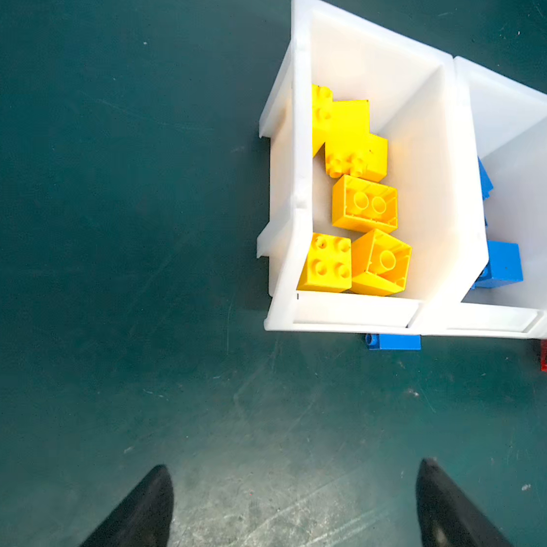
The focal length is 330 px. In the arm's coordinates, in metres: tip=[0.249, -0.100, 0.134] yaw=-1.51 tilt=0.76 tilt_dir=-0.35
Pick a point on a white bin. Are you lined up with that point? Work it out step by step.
White bin: at (349, 55)
Where the gripper would land, going straight down: (221, 409)
Offset right in the picture ≈ 0.066 m
Offset up in the picture ≈ 0.214 m
Picture right, in the arm's axes = (cos(yaw), sin(yaw)) = (cos(-1.51), sin(-1.51)) = (0.061, -0.998)
Picture up, in the arm's axes = (-sin(yaw), cos(yaw)) = (0.998, 0.061)
Move = offset right × picture right + offset up × picture up = 0.066 × (0.061, -0.998) + 0.214 × (0.998, 0.061) = (0.218, -0.053) m
Goal = tip + move = (0.249, -0.100) + (0.218, -0.053) = (0.467, -0.153) m
Length of the move = √(0.218² + (-0.053)²) = 0.224 m
Lined up (within 0.02 m)? 0.224 ≥ 0.02, so no
